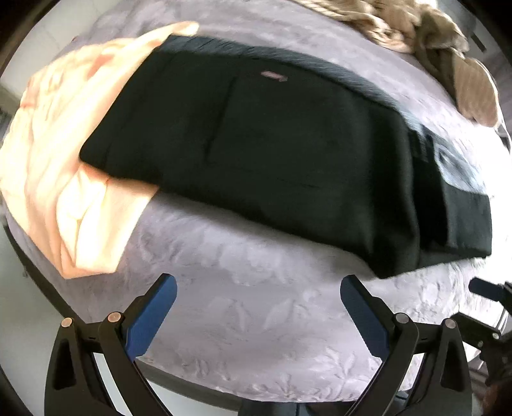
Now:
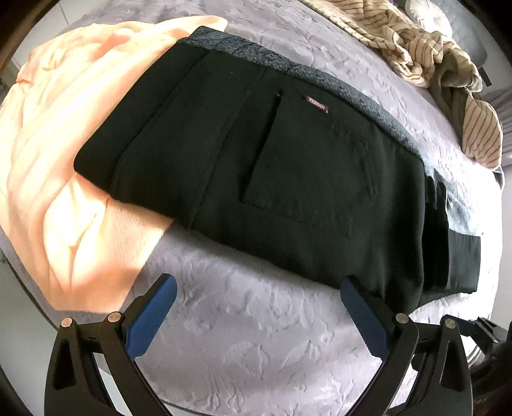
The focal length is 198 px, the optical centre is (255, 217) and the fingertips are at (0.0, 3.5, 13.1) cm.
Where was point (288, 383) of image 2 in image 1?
[276, 349]
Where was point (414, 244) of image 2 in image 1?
[402, 196]
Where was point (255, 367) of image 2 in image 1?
[238, 326]
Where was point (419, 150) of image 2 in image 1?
[394, 104]
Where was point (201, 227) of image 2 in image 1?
[180, 190]
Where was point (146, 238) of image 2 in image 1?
[136, 205]
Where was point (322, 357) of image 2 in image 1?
[311, 321]
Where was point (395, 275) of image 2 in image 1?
[382, 229]
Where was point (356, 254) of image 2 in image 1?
[330, 205]
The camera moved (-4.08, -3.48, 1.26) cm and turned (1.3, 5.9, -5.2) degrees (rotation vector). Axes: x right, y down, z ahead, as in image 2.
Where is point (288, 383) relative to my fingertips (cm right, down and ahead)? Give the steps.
Match in image 1: (276, 349)
Lens distortion: too large to triangulate
Depth by eye ~ 14.2 cm
Right of the camera ~ 3.2 cm
Down from the camera ~ 16.5 cm
Offset = (right, down, depth) - fingertips = (3.2, 16.5, 14.2) - (0.0, 3.5, 13.1) = (3.2, 13.0, 1.1) cm
Between the fingers? no
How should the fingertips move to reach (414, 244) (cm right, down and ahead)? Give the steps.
Match in image 1: (402, 196)
Lens distortion: too large to triangulate
Depth by eye ~ 16.0 cm
Right of the camera ~ 17.1 cm
Down from the camera ~ 2.9 cm
Offset = (right, down, depth) - fingertips = (17.1, 2.9, 16.0) - (0.0, 3.5, 13.1) = (17.1, -0.6, 2.9) cm
Between the fingers? no
